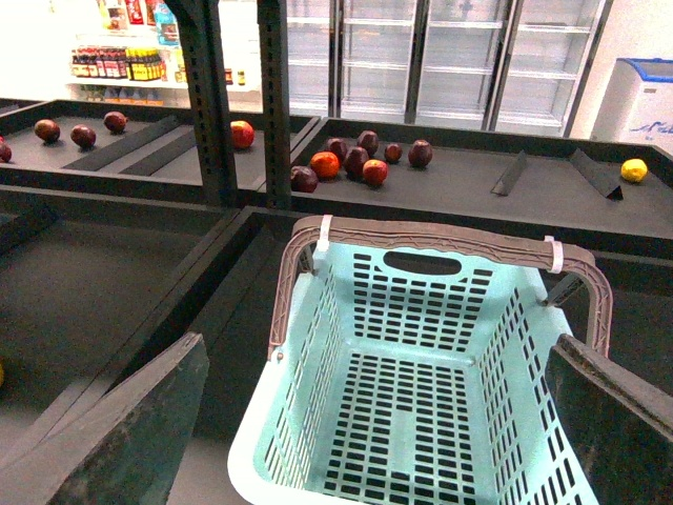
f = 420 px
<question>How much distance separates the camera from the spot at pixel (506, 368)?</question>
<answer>Somewhere near 520 millimetres.</answer>
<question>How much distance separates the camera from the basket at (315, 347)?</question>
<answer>Somewhere near 494 millimetres.</answer>
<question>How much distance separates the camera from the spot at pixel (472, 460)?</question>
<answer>Somewhere near 506 millimetres.</answer>
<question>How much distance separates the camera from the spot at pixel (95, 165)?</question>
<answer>Somewhere near 1356 millimetres.</answer>
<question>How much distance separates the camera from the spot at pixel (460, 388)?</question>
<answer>Somewhere near 596 millimetres.</answer>
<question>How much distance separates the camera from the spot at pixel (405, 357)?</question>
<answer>Somewhere near 643 millimetres.</answer>
